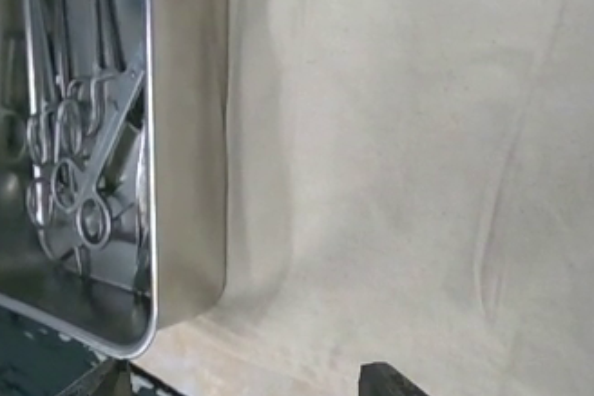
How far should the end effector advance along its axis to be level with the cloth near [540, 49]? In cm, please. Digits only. 9.0
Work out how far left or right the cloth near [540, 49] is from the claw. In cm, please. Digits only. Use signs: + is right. 8.0
